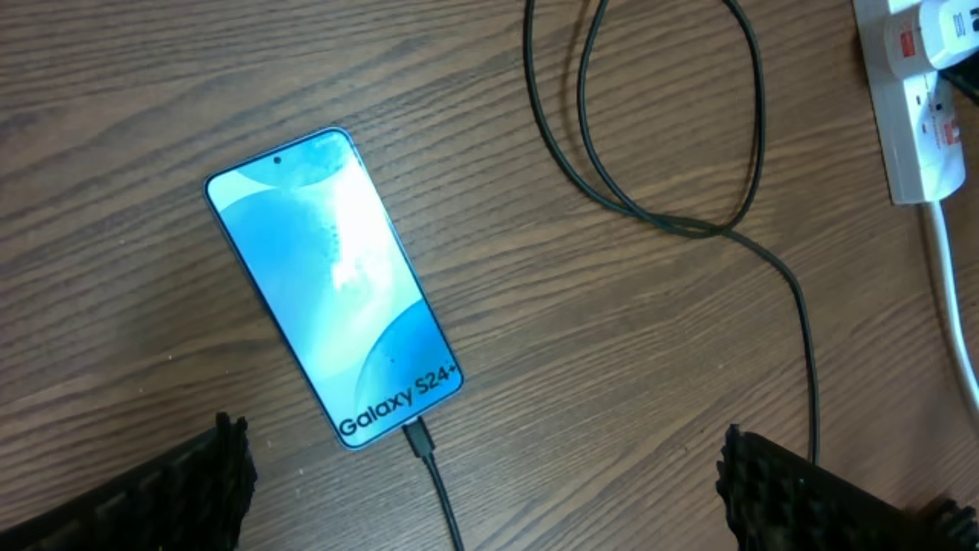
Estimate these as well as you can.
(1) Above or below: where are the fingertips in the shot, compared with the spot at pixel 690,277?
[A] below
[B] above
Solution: [A]
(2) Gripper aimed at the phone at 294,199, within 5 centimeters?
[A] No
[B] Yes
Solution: [A]
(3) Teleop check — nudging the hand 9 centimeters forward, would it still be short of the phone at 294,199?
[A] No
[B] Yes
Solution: [B]
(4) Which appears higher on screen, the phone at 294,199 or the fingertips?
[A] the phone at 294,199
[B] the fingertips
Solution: [A]
